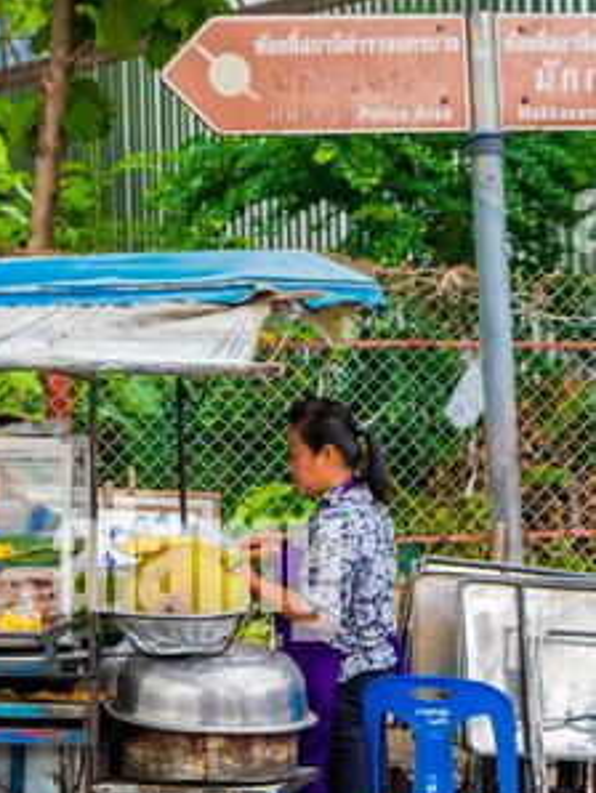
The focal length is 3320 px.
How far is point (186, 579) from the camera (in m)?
10.158
